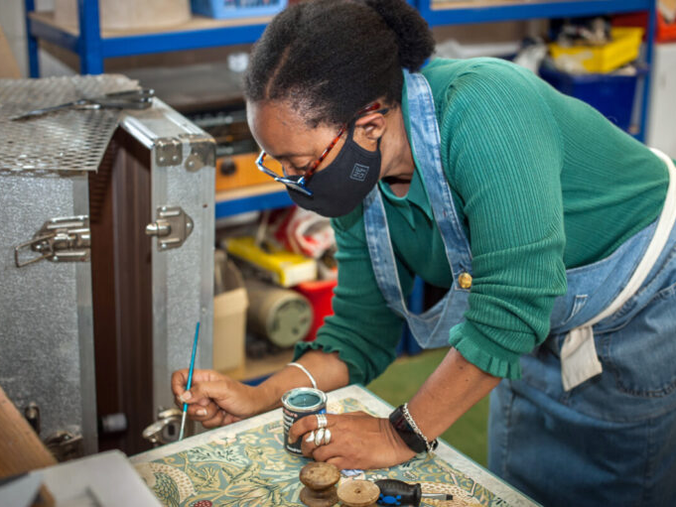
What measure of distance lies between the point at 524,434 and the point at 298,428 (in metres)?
0.60

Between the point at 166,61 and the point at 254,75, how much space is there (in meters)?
1.80

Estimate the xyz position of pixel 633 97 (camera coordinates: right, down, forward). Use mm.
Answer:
(1149, -606, 3039)

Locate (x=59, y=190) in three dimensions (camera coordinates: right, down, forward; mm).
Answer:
(-375, -84, 1066)

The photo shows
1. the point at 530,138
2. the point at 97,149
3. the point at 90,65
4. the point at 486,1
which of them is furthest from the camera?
the point at 486,1

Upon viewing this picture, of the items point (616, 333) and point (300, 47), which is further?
point (616, 333)

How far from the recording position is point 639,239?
1193 mm

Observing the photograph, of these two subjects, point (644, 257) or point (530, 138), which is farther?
point (644, 257)

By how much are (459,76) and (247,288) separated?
1661mm

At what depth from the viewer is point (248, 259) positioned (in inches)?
104

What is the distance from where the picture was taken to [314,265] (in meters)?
2.61

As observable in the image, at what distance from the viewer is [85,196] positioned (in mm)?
1083

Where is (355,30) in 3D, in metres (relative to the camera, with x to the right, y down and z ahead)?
(0.02, -0.29, 1.01)

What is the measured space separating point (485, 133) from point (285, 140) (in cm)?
26

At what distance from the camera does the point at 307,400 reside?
108cm

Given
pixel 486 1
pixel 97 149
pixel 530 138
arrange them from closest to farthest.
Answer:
pixel 530 138
pixel 97 149
pixel 486 1

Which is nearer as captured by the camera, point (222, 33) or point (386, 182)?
point (386, 182)

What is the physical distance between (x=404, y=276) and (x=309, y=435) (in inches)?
16.4

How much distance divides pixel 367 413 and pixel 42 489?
25.6 inches

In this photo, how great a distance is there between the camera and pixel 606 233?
3.87ft

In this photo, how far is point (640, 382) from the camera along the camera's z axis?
1239 millimetres

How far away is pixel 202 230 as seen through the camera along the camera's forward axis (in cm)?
121

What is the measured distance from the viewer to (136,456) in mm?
1032
